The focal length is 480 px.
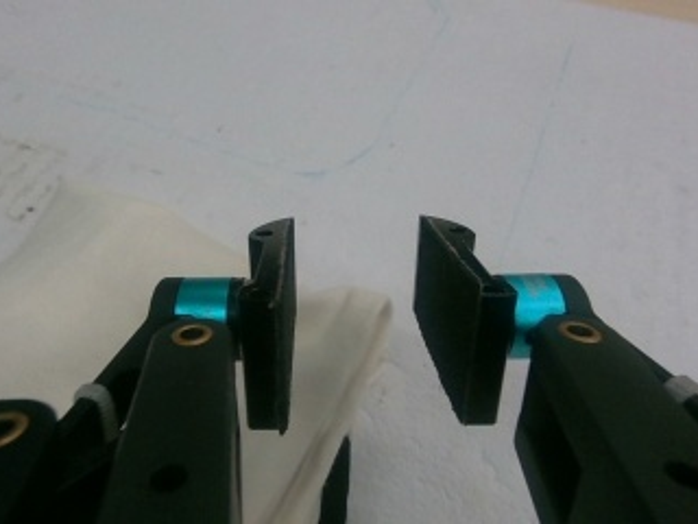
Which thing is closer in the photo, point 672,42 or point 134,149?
point 134,149

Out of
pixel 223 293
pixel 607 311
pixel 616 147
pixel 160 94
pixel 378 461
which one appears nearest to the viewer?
pixel 223 293

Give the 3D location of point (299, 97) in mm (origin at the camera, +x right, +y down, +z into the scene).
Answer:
(-27, -88, 251)

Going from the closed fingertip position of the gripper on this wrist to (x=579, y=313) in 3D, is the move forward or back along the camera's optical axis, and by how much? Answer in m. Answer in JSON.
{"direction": "back", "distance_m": 0.030}

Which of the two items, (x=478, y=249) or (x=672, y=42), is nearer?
(x=478, y=249)

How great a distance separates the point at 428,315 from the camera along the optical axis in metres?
0.109

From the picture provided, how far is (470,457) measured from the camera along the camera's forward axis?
0.501 ft

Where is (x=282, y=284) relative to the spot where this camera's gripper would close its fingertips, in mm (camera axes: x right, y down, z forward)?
(-11, -2, -28)

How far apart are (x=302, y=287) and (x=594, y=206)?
13.0cm

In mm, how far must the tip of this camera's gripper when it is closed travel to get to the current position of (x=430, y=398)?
70

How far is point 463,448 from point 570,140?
15.7 centimetres

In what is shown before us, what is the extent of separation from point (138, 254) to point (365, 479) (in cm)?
12.6

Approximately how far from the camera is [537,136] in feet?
0.770

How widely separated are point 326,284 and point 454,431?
6.9cm

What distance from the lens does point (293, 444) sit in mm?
148

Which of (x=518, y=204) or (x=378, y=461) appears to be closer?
(x=378, y=461)

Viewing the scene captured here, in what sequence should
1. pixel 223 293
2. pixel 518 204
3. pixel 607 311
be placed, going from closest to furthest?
pixel 223 293 → pixel 607 311 → pixel 518 204

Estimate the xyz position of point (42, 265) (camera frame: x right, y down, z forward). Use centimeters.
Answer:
(-12.9, 0.1, 18.8)

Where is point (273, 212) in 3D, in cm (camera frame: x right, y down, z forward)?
(-3.3, -2.2, 20.6)

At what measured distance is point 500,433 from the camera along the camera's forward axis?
15.7 centimetres

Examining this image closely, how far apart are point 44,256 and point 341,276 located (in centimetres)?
12.6

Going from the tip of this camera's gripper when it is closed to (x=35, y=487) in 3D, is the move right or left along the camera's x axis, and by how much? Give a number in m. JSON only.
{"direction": "left", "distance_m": 0.033}

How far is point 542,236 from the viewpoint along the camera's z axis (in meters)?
0.201

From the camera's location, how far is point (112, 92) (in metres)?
0.253

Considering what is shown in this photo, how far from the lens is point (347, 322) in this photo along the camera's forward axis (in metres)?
0.175

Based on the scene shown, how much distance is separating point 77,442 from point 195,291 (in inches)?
1.25

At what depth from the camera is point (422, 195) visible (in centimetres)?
21.3
